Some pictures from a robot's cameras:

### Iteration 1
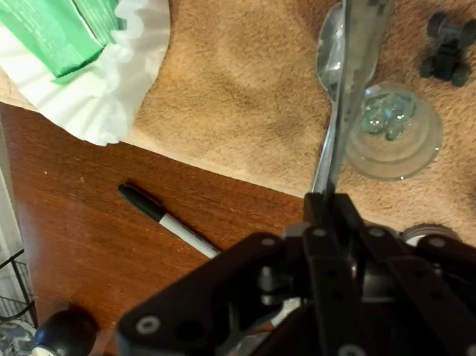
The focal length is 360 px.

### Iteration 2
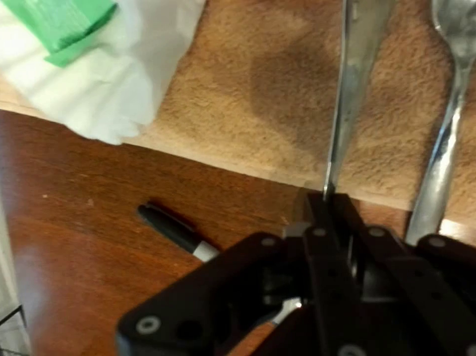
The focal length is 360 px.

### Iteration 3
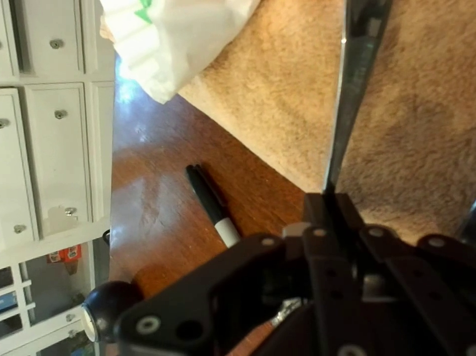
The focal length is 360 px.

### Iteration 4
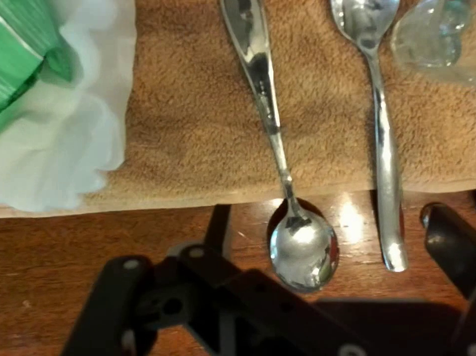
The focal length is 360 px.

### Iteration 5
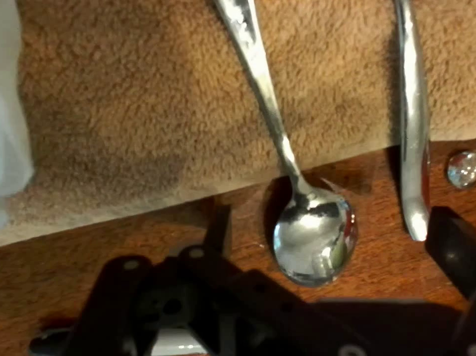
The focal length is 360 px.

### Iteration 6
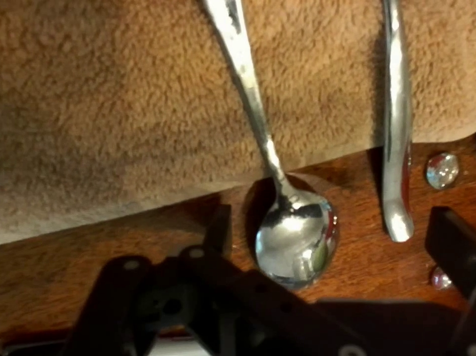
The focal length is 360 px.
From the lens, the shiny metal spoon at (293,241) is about 0.171 meters away.
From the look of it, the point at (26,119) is 0.124 meters from the camera.
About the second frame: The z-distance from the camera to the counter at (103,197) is 0.284 meters.
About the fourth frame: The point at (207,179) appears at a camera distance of 0.222 meters.
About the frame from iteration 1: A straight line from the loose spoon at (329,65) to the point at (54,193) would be 0.315 meters long.
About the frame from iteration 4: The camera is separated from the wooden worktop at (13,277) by 0.245 meters.
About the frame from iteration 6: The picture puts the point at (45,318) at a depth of 0.157 meters.
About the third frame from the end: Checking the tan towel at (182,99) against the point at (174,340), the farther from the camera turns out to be the point at (174,340).
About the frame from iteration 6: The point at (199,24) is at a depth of 0.128 meters.
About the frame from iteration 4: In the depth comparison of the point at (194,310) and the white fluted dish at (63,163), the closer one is the point at (194,310).
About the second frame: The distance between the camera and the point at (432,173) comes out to 0.182 meters.
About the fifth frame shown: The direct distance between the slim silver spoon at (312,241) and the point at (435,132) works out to 0.079 meters.
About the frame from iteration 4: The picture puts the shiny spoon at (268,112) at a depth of 0.208 meters.
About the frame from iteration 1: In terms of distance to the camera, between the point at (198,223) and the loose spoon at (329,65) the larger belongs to the point at (198,223).
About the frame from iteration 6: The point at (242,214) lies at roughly 0.166 meters from the camera.
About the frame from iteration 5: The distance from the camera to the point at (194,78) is 0.140 meters.
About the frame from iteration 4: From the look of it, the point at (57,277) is 0.245 meters from the camera.
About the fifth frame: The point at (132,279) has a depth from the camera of 0.102 meters.
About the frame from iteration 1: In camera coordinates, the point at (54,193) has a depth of 0.397 meters.
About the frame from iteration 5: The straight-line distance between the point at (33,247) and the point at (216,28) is 0.116 meters.
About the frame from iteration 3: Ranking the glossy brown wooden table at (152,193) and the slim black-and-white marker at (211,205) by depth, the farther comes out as the glossy brown wooden table.
